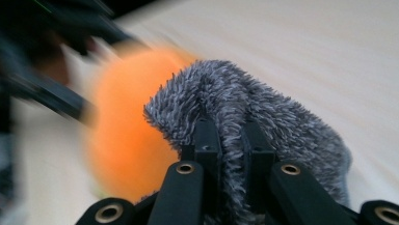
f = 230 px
Depth ordering question: point (354, 100) in front of the grey fuzzy sock located at (273, 116) relative to the camera? No
Give the depth of point (195, 178) relative to the camera. Answer in a sentence. The depth of point (195, 178) is 6.5 cm.
Depth-wise, point (241, 21) or point (42, 197): which comes first? Answer in a sentence. Between point (241, 21) and point (42, 197), the one more in the foreground is point (42, 197).
